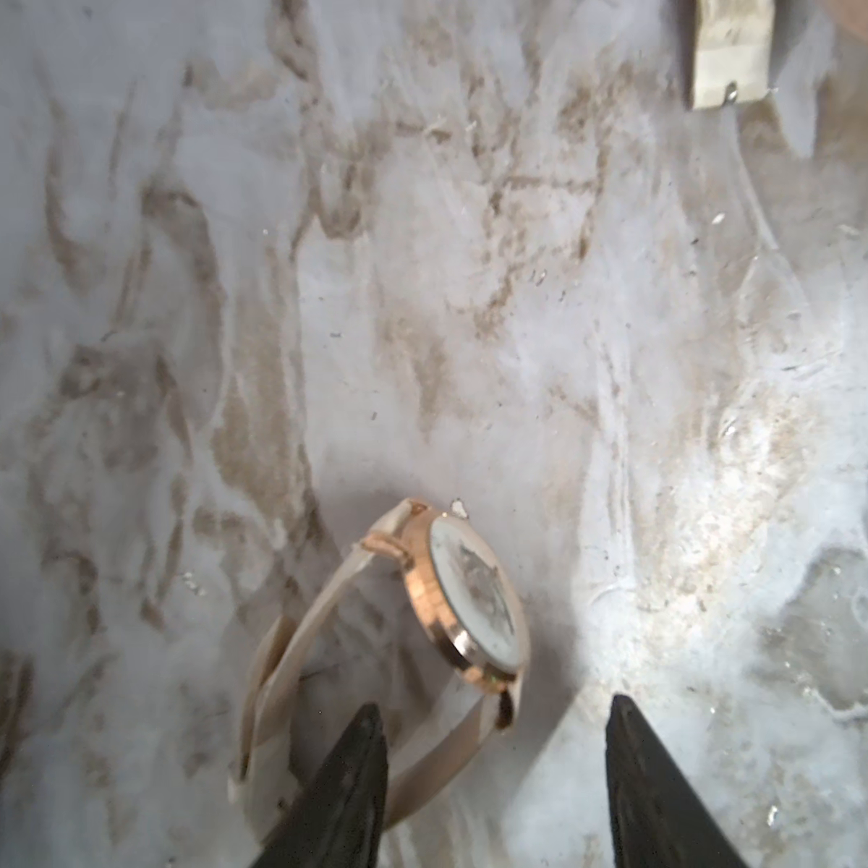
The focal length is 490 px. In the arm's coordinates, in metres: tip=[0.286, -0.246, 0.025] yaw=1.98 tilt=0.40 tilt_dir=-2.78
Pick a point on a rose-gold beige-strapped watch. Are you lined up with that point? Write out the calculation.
Rose-gold beige-strapped watch: at (420, 544)
Going straight down, the gripper lands at: (486, 692)
Offset right in the image ≈ -0.011 m
Offset up in the image ≈ 0.037 m
Image right, in the arm's axes = (cos(yaw), sin(yaw)) = (cos(1.98), sin(1.98)) = (-0.398, 0.917)
Image up, in the arm's axes = (-sin(yaw), cos(yaw)) = (-0.917, -0.398)
Move = offset right × image right + offset up × image up = -0.011 × (-0.398, 0.917) + 0.037 × (-0.917, -0.398) = (-0.030, -0.025) m
New position = tip + move = (0.286, -0.246) + (-0.030, -0.025) = (0.256, -0.271) m
Length of the move = √((-0.030)² + (-0.025)²) = 0.039 m
Lined up (within 0.02 m)? 0.039 ≥ 0.02, so no
